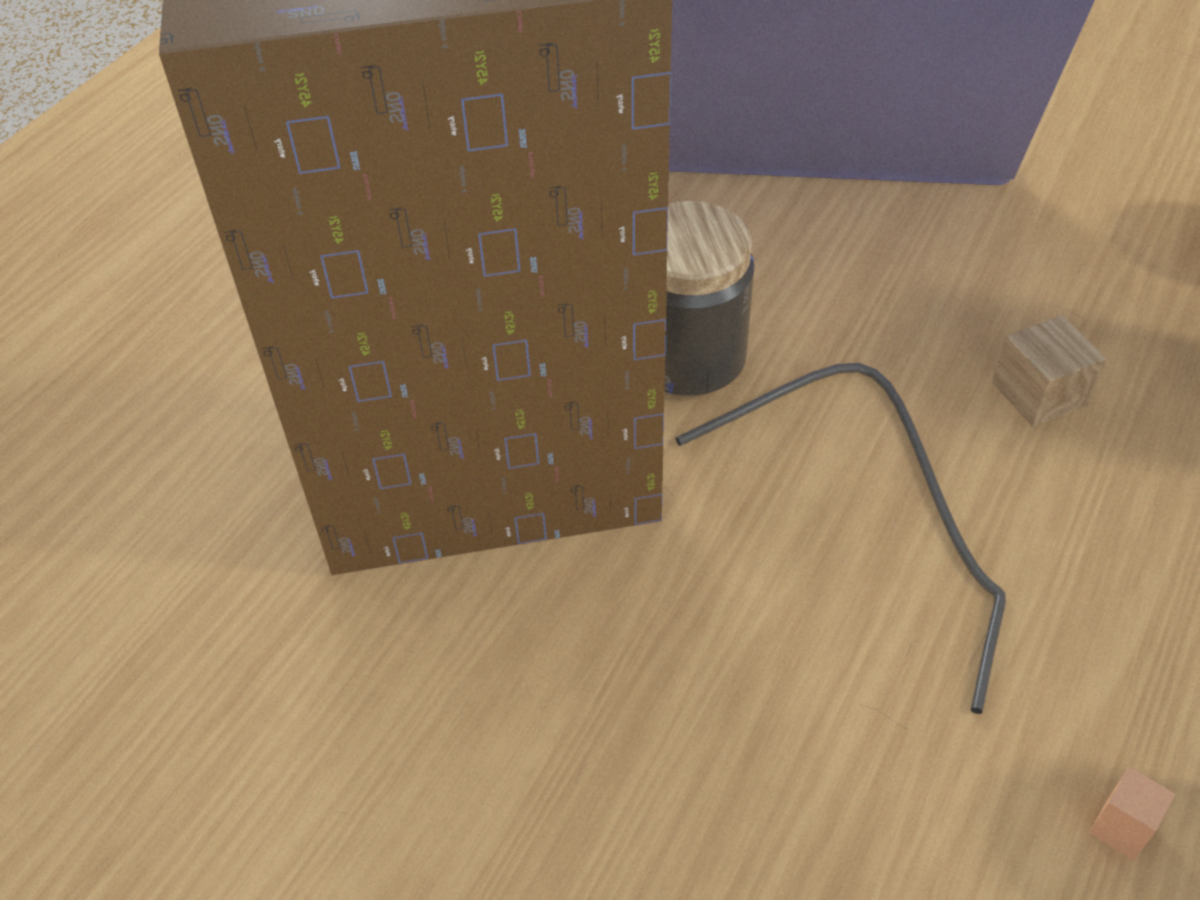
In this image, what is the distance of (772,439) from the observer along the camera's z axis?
28.30 inches

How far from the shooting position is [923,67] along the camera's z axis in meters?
0.751

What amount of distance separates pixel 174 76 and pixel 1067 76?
72.1cm

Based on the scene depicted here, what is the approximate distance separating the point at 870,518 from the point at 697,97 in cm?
29.6

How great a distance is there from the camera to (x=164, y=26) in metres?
0.437

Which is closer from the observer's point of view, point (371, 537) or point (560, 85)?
point (560, 85)

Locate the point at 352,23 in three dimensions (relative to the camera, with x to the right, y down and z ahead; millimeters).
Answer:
(-85, -147, 435)

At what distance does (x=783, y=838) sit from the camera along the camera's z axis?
568mm

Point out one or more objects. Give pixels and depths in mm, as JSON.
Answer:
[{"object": "laptop", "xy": [865, 86], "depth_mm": 772}]

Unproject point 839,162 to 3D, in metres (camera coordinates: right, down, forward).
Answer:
(0.161, -0.193, 0.850)

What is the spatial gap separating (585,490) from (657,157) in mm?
206

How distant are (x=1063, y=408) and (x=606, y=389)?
28.9 cm

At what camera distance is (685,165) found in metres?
0.869

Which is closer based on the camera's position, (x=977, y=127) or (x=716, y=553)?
(x=716, y=553)

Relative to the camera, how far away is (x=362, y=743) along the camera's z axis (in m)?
0.603

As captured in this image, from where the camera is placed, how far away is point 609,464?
63.8cm

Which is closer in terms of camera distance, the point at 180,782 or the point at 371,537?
the point at 180,782

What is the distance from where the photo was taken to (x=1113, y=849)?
1.839 ft
